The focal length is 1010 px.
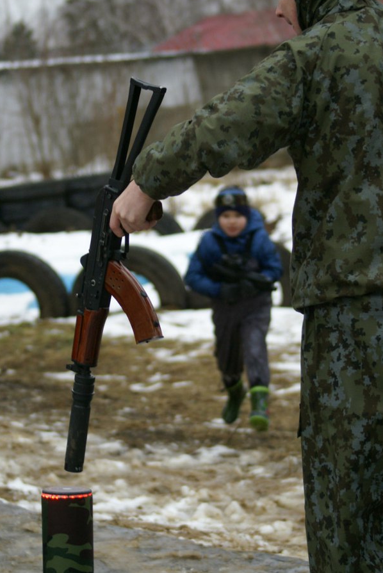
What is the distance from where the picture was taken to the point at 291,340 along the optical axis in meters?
8.85

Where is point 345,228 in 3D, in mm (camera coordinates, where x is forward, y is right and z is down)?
(2443, 373, -140)

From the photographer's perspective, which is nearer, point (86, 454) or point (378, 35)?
point (378, 35)

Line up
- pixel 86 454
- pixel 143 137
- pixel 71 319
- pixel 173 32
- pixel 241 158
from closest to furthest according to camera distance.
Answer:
pixel 241 158, pixel 143 137, pixel 86 454, pixel 71 319, pixel 173 32

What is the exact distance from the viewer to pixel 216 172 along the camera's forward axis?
7.57 feet

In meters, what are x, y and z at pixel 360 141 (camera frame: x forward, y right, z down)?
(2.42, 0.41, -0.35)

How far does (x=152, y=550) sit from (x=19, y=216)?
36.4ft

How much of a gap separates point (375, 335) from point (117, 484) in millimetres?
2829

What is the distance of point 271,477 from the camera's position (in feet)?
17.1

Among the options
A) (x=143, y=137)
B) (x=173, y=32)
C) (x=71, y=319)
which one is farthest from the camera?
(x=173, y=32)

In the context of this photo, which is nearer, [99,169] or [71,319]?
[71,319]

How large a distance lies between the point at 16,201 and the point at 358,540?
12527 mm

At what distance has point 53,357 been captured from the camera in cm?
815

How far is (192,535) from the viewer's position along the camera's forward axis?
4.22 meters

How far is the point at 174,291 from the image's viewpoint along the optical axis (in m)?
9.86

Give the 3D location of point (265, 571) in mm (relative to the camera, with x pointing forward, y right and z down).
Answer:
(3640, 265, 1020)

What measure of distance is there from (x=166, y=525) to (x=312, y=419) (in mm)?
2013

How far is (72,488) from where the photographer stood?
279cm

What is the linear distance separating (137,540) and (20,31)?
19902mm

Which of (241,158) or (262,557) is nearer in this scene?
(241,158)

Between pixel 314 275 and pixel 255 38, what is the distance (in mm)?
35392

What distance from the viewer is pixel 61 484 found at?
190 inches

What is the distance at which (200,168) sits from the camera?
232 cm
